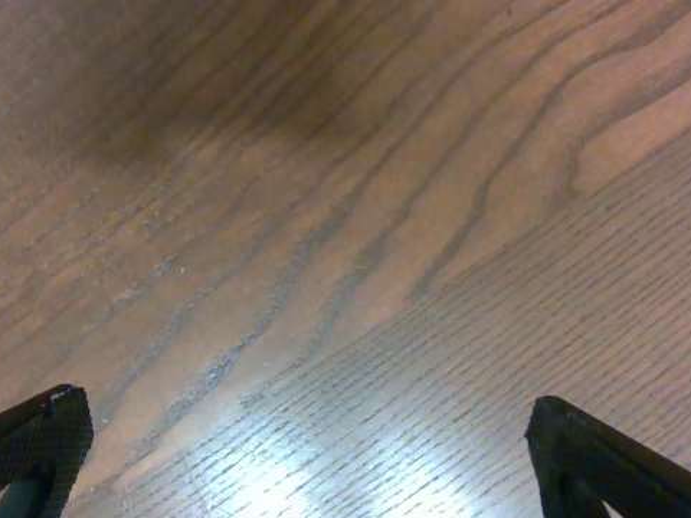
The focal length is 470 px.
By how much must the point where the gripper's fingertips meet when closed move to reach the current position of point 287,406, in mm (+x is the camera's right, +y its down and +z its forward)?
(-16, 26, 95)

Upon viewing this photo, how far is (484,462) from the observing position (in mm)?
203

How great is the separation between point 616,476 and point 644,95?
0.561 feet

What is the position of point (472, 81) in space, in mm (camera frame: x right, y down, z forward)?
(48, -68, 183)

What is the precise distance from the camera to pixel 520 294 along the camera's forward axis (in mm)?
196

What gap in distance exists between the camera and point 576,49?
0.19 m

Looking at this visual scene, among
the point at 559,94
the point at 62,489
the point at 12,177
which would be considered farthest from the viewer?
the point at 559,94

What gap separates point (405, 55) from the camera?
17.9 centimetres

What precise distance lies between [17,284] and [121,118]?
77mm

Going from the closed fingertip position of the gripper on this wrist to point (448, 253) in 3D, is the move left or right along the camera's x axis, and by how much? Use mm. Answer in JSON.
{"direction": "right", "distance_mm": 49}

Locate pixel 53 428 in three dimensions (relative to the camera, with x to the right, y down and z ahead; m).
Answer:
(-0.054, 0.032, 0.082)

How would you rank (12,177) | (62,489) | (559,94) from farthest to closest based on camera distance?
(559,94) > (12,177) > (62,489)

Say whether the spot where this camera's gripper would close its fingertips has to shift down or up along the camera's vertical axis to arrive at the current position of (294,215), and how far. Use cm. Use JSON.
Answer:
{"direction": "up", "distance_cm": 5.2}

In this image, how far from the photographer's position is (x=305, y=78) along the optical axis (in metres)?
0.18

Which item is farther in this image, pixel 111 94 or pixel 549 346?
pixel 549 346

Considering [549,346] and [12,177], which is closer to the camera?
[12,177]

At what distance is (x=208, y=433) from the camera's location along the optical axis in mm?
187

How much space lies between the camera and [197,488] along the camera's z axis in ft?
0.62

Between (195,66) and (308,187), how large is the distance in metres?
0.06

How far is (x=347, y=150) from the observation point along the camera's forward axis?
18.1 centimetres

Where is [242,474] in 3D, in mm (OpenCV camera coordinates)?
(-43, 90, 191)

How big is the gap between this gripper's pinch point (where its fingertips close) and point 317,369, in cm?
9.6

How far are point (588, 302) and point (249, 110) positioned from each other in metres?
0.16

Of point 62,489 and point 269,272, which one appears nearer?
point 62,489

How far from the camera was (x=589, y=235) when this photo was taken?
0.642ft

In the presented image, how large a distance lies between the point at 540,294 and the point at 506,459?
0.236 ft

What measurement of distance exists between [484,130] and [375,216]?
0.177ft
